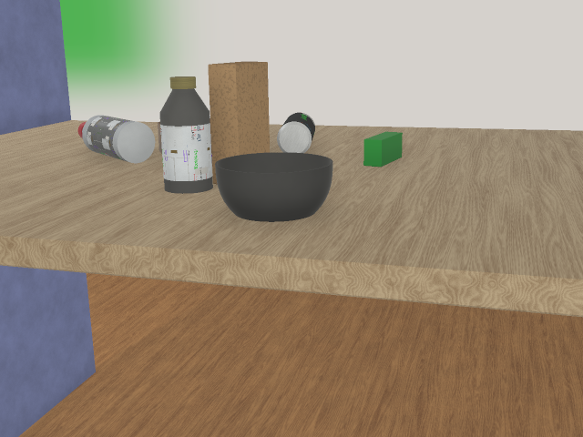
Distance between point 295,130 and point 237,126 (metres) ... 0.225 m
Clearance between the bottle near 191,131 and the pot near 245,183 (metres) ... 0.073 m
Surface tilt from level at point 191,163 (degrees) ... 90°
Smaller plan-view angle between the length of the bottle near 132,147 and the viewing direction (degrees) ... 38°
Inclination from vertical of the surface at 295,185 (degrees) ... 4°
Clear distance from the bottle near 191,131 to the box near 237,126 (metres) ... 0.007 m
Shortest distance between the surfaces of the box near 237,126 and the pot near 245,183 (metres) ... 0.074 m
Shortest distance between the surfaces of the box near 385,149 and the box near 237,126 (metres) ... 0.142 m
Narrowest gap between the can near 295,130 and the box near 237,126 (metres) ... 0.134 m
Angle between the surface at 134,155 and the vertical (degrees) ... 0°
